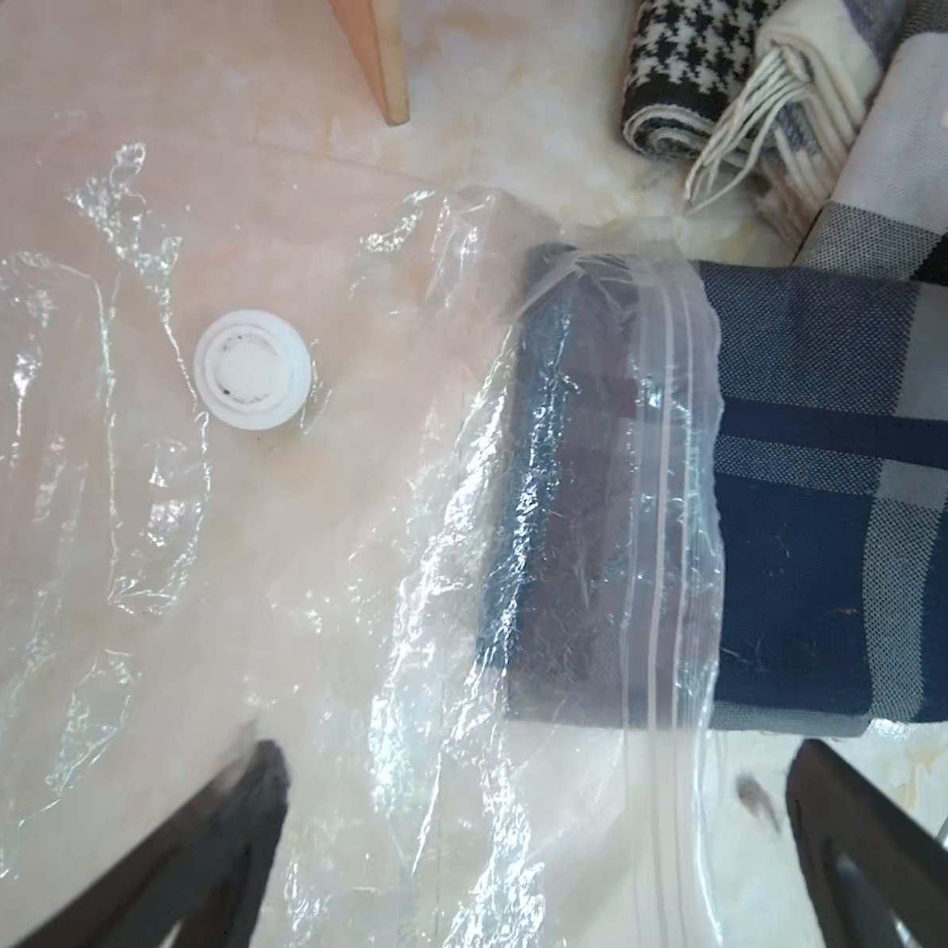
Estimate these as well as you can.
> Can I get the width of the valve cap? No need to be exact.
0.06 m
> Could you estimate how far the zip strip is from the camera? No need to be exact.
0.19 m
